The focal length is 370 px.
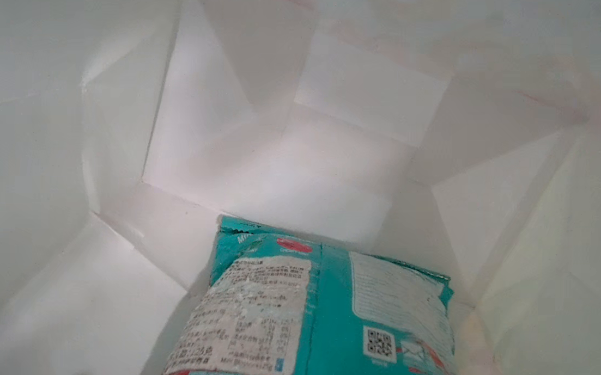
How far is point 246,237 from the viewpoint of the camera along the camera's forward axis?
0.208 m

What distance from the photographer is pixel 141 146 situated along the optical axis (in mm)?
222

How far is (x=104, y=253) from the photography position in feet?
0.618

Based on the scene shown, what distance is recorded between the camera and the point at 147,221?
8.06 inches

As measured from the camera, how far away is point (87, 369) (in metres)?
0.156

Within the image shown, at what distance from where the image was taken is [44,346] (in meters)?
0.157

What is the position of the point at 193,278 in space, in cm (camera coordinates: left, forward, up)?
(5.7, 19.1, -4.6)

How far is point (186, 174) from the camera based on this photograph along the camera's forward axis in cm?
23.0

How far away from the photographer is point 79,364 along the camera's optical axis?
0.156m

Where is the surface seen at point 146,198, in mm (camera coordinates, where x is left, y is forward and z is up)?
(90, 213, -7)

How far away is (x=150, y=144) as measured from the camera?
22.9cm
